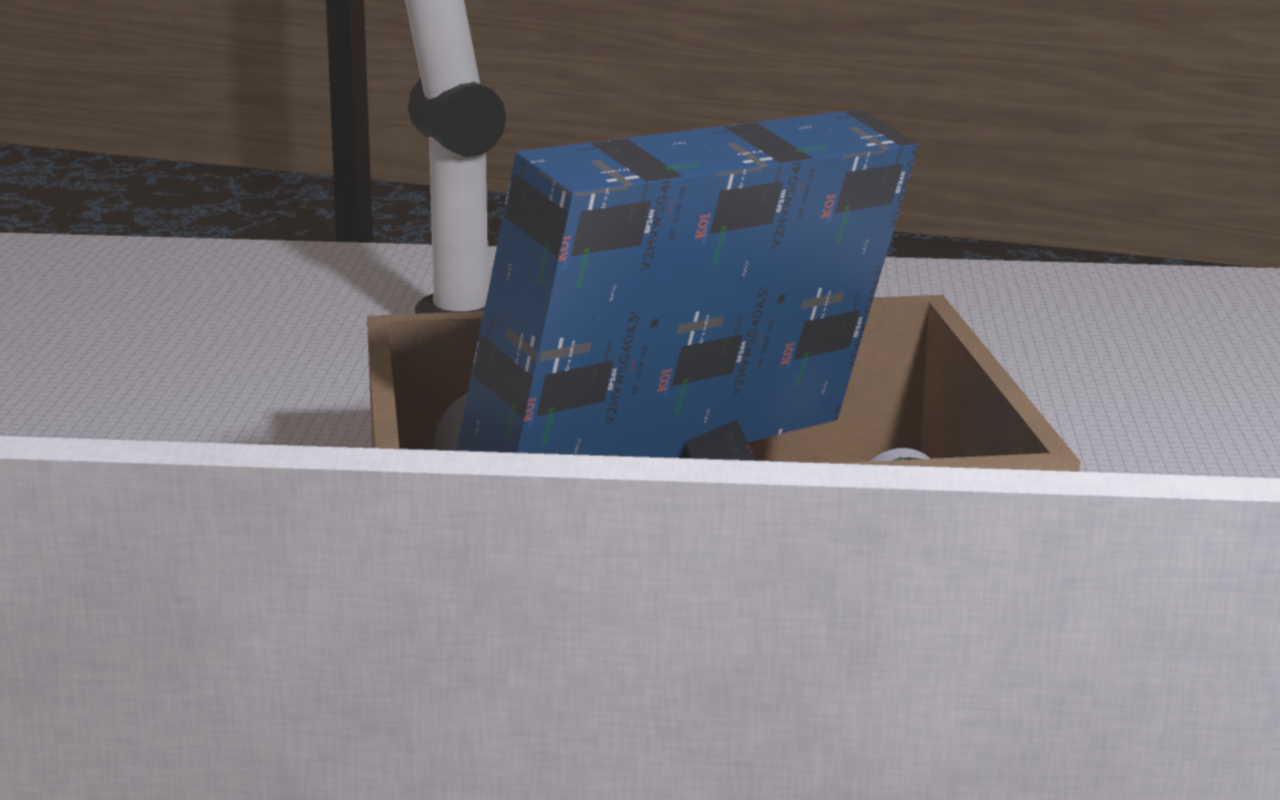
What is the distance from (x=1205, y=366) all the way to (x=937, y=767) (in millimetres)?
1029

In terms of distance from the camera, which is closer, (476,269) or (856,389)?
(856,389)

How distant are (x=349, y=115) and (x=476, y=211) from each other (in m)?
2.008

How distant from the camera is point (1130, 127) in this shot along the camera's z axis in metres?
4.174

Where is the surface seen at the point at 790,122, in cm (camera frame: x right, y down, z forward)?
(9.1, -16.8, 133.3)

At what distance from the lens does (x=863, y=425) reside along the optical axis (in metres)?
1.552

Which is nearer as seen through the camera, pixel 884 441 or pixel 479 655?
pixel 479 655

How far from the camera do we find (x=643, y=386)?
4.253 feet

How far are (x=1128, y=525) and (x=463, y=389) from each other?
2.624 feet

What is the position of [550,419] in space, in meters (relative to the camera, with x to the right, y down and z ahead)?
(-0.051, 0.011, 1.258)

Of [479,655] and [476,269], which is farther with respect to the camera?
[476,269]

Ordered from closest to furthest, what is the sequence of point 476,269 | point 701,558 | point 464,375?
1. point 701,558
2. point 464,375
3. point 476,269

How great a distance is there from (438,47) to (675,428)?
0.475 meters

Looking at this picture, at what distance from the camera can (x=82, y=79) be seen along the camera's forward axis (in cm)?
483.9

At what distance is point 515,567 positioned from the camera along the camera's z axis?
778 mm

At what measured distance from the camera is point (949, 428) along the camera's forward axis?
1.486 metres

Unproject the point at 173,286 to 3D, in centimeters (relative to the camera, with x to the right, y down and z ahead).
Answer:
(-40.6, -9.9, 191.8)

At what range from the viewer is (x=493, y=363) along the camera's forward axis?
125.7cm

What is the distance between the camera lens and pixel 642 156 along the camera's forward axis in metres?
1.238

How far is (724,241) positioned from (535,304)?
0.128 meters

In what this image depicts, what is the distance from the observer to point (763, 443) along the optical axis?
154.7 cm

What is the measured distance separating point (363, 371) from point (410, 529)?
3.161 feet

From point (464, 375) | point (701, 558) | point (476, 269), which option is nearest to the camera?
point (701, 558)
